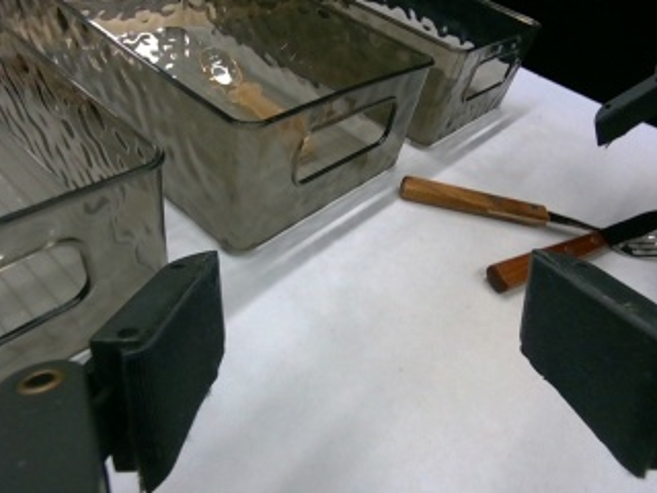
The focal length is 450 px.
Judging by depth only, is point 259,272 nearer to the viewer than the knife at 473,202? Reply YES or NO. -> YES
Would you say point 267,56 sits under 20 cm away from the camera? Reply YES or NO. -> NO
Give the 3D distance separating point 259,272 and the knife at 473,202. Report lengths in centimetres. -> 14.8 cm
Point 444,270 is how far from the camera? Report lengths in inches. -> 9.9 in
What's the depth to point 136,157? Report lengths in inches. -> 6.6 in
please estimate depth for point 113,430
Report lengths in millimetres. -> 67 mm
